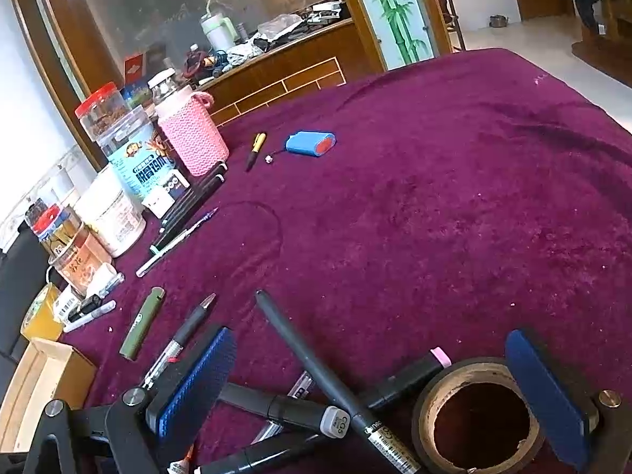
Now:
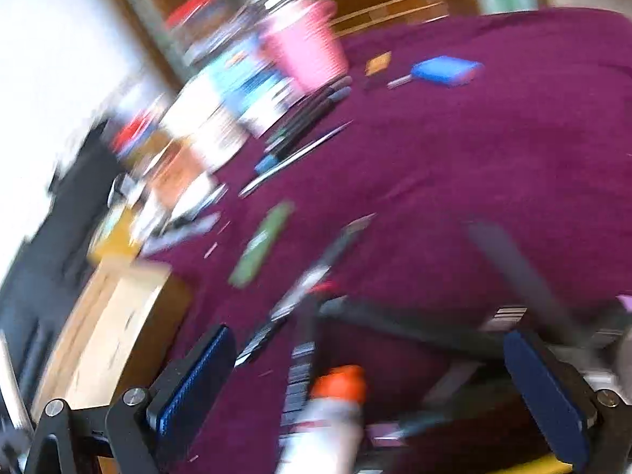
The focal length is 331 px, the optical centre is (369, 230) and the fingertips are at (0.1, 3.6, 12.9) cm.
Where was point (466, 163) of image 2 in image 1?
[307, 234]
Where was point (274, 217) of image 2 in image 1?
[149, 300]
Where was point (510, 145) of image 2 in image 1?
[351, 210]
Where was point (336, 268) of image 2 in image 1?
[189, 343]
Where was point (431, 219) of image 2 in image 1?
[266, 291]
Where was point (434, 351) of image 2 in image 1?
[252, 414]
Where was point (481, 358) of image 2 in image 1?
[279, 419]
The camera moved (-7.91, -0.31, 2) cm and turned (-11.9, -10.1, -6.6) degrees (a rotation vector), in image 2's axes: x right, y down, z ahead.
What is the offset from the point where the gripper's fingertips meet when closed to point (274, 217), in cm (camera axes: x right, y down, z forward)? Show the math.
Match in image 1: (149, 300)
Lens distortion: too large to triangulate
Estimated depth ≈ 28.1 cm
Right of the camera ≈ -8.3 cm
Down from the camera ≈ -1.1 cm
Offset = (right, down, depth) − fingertips = (-8.3, -1.1, 28.1) − (0.1, 3.6, 12.9) = (-8.4, -4.7, 15.2) cm
Is that point where the fingertips would close? no
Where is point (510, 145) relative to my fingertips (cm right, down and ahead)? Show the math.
Match in image 1: (351, 210)
Lens distortion: too large to triangulate
Estimated depth ≈ 24.8 cm
Right of the camera ≈ 11.6 cm
Down from the camera ≈ -7.0 cm
Offset = (right, down, depth) − fingertips = (11.6, -7.0, 24.8) − (0.1, 3.6, 12.9) = (11.5, -10.6, 11.9) cm
Is that point where the fingertips would close? no
